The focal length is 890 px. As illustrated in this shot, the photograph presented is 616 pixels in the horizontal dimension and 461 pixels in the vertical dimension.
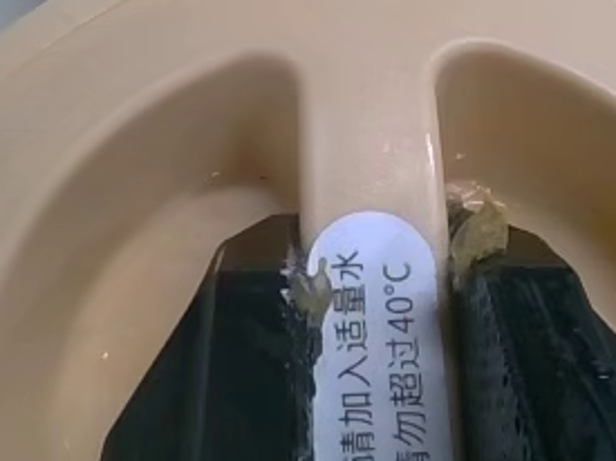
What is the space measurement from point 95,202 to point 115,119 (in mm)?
10

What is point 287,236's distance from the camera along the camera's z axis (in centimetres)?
8.9

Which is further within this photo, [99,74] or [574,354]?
[99,74]

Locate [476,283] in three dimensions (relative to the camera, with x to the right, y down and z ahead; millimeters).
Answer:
(15, 5, 80)

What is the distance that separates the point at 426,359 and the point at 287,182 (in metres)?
0.035

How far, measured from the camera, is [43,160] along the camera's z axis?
0.328 feet

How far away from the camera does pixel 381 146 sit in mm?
97

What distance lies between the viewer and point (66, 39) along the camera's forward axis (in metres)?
0.109

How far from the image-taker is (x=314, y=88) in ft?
0.334

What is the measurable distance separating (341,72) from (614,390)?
0.167 ft

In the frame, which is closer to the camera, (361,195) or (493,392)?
(493,392)

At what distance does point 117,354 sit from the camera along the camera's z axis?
0.108 metres

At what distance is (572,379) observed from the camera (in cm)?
6.7

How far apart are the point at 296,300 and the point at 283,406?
1.4 centimetres

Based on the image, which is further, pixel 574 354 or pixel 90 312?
pixel 90 312

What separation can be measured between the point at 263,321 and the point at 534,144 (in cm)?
5.3

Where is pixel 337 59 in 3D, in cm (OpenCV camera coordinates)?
(0.3, -2.0, 10.4)

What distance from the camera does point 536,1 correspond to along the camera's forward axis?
110mm

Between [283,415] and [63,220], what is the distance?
4.8 cm

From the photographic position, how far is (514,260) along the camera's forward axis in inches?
3.22

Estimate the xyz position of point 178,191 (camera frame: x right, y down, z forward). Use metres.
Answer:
(-0.017, -0.005, 0.114)
